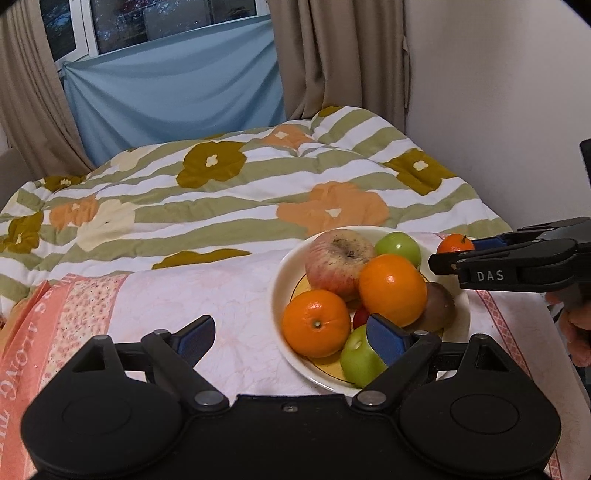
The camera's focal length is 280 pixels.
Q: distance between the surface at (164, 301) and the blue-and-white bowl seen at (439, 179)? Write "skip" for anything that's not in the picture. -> skip
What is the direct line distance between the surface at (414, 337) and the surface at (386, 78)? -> 1414 millimetres.
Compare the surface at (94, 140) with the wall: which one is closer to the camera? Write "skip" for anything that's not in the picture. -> The wall.
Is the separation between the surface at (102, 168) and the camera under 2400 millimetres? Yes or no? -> Yes.
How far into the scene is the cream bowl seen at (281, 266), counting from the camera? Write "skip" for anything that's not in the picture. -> 283 millimetres.
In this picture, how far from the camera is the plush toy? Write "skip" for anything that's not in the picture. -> skip
